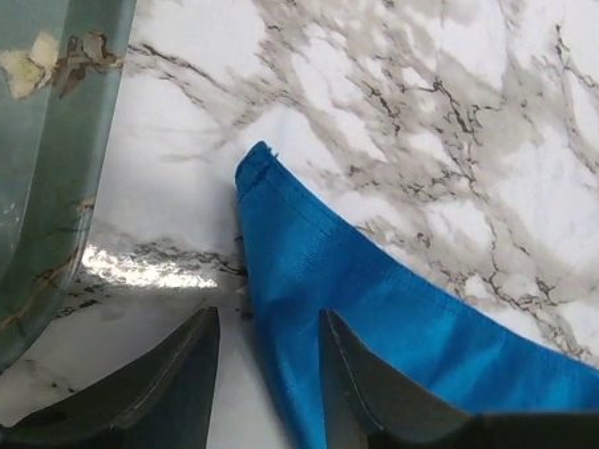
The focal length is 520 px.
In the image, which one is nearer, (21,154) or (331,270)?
(21,154)

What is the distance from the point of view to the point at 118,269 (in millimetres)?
137

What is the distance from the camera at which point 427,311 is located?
0.652 feet

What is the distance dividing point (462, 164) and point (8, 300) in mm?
172

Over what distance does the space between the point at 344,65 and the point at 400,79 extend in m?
0.027

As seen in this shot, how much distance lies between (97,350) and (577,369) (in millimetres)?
242

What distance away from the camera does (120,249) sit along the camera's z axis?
0.137 metres

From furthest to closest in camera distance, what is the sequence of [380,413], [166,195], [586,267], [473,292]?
[586,267]
[473,292]
[166,195]
[380,413]

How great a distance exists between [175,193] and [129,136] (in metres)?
0.020

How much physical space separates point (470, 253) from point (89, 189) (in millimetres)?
160

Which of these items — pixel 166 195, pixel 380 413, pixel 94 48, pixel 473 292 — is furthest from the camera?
pixel 473 292

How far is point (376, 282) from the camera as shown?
17.9cm

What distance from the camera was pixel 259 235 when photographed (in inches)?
5.83

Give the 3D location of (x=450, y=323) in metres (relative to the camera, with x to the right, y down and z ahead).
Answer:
(0.061, 0.040, 0.208)

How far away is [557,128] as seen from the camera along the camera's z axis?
0.256 metres

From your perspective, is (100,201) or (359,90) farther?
(359,90)

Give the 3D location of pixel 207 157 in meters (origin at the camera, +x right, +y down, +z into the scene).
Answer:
(-0.027, -0.019, 0.152)

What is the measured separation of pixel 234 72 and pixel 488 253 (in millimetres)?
136

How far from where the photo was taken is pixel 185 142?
148mm

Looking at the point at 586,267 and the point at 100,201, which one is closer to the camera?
the point at 100,201

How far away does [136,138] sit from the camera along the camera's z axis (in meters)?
0.140

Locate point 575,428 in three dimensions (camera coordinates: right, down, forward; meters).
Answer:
(0.018, 0.013, 0.033)

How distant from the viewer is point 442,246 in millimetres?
210
